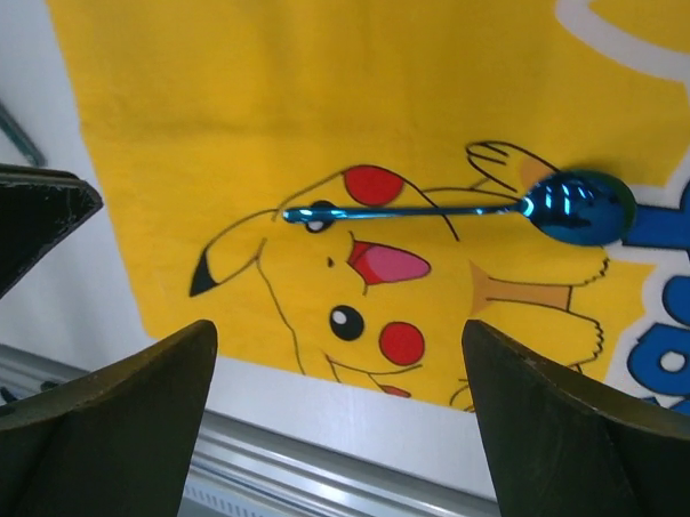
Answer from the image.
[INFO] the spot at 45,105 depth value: 38.2 cm.
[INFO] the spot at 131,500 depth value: 9.0 cm.
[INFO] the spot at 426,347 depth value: 30.5 cm.
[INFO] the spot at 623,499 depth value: 6.4 cm.
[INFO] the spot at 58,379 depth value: 55.3 cm.
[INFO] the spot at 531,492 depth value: 9.5 cm.
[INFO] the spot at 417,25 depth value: 23.2 cm.
